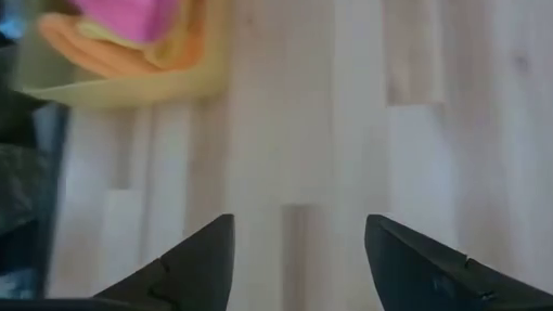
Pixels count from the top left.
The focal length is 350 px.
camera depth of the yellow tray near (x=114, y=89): 307 millimetres
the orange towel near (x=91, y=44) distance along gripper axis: 240 millimetres
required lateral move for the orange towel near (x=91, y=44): Left
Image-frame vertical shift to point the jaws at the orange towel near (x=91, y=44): Up
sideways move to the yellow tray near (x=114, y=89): 146 millimetres left
